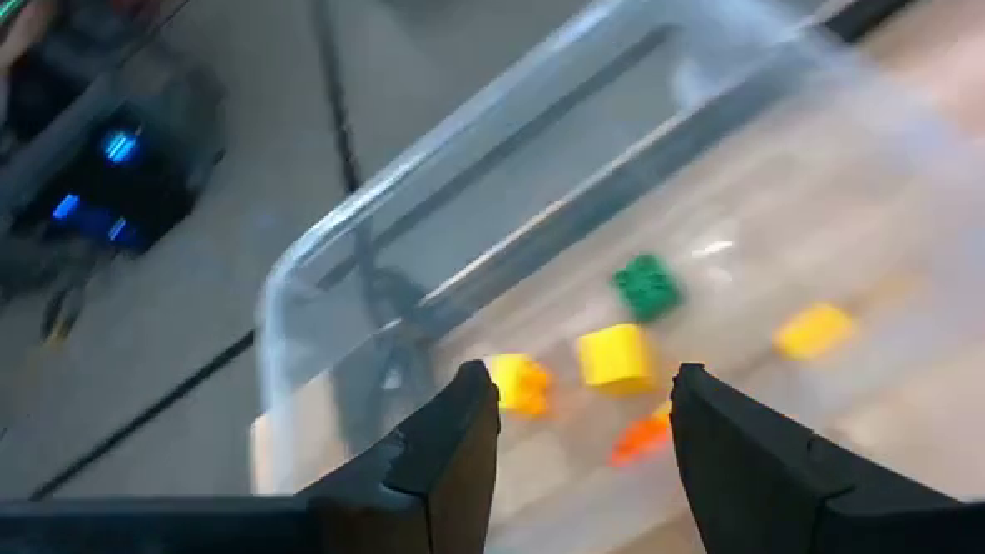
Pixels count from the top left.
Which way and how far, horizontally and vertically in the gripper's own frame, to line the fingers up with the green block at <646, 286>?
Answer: right: 5.2 centimeters, then down: 4.8 centimeters
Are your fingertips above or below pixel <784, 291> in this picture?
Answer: below
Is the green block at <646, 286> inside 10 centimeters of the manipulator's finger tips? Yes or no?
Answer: no
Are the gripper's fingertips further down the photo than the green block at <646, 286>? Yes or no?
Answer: yes
